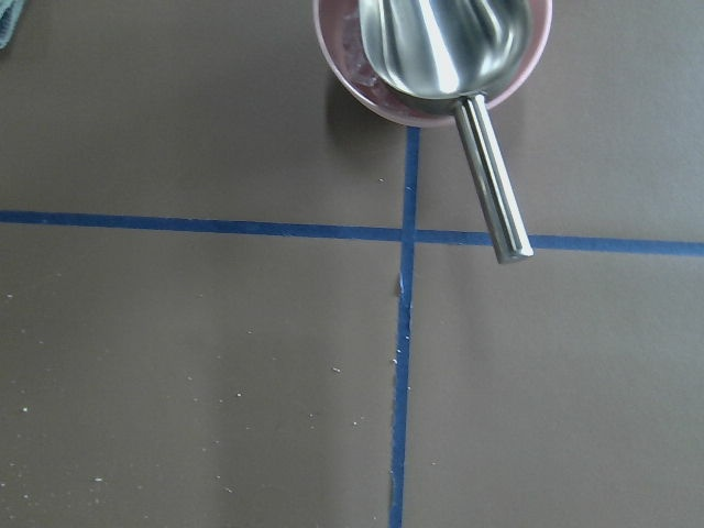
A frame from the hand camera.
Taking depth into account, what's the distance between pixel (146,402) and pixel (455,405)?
Approximately 9.3 inches.
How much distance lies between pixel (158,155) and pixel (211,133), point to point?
Looks like 1.8 inches.
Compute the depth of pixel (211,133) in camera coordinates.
It's 15.7 inches away.
